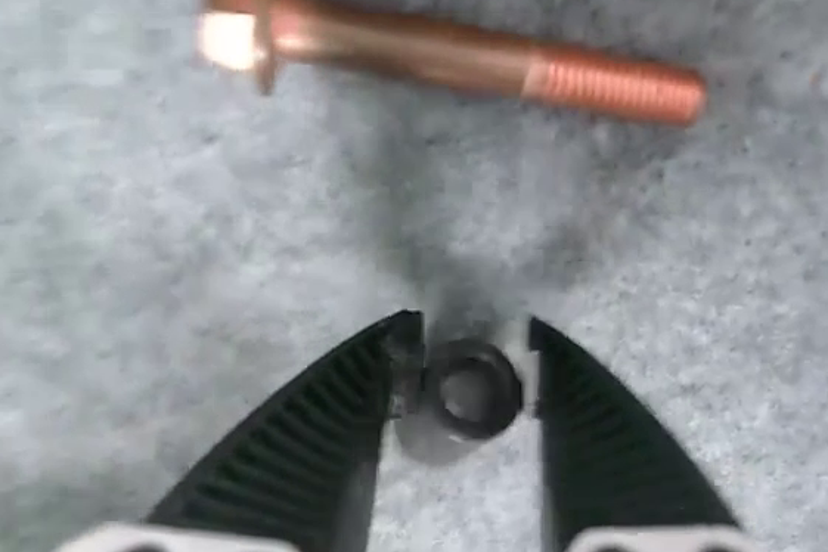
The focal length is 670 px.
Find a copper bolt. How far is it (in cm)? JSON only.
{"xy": [443, 46], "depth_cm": 9.6}
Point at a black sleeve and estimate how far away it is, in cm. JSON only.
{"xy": [474, 390], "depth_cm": 11.3}
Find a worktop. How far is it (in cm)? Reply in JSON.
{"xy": [827, 315], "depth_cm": 13.7}
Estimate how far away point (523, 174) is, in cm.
11.6
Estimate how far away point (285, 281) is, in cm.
12.5
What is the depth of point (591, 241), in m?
0.124
